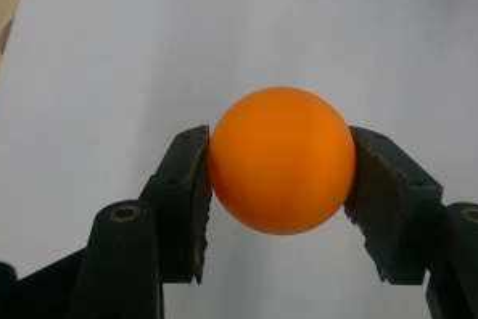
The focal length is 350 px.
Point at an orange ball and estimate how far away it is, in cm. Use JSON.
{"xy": [282, 160], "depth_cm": 7.4}
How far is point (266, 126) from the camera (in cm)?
7.7
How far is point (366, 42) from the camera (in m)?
0.251
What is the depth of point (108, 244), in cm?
5.8
